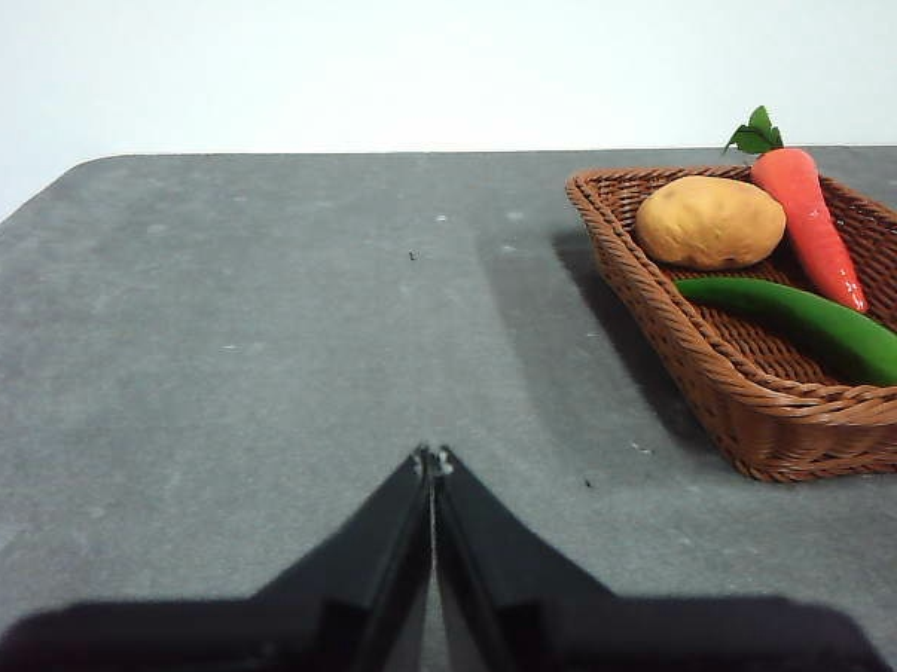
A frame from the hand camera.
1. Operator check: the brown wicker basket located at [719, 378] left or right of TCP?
Right
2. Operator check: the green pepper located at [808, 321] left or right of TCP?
Right
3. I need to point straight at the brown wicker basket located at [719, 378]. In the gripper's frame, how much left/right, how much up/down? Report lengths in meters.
0.117 m to the right / 0.043 m down
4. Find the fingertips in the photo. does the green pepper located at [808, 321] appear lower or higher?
Higher
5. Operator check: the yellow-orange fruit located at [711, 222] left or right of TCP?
Right
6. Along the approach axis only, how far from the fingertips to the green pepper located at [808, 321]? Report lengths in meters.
0.226 m
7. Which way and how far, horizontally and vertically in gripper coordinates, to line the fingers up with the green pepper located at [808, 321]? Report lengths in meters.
0.200 m to the right / 0.050 m down
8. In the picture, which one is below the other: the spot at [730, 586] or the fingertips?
The spot at [730, 586]
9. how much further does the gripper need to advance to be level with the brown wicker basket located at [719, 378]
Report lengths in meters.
0.137 m
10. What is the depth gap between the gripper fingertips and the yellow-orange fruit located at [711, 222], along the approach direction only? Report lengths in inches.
12.4 in
